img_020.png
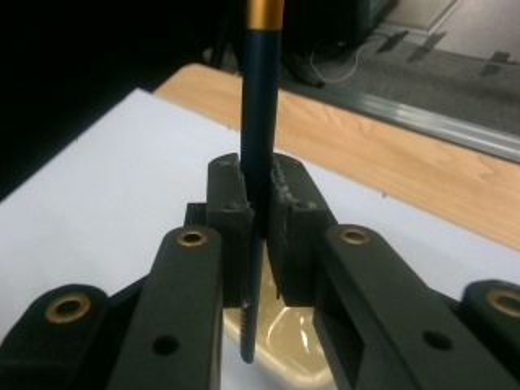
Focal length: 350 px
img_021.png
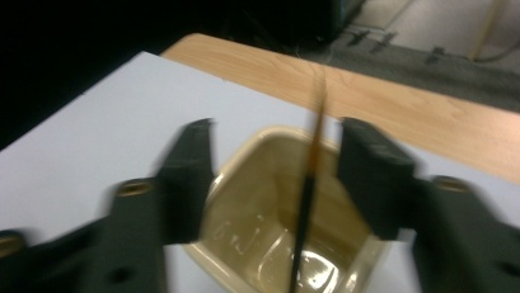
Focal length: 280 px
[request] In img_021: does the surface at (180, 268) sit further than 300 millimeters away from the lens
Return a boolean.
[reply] false
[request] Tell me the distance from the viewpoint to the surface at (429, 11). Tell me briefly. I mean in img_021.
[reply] Depth: 1639 millimeters.
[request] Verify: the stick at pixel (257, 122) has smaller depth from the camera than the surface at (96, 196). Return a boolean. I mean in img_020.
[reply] true
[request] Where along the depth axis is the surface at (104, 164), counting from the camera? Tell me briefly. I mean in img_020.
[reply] The depth is 446 millimeters.
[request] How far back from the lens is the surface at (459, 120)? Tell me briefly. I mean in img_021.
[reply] About 287 millimeters from the camera.
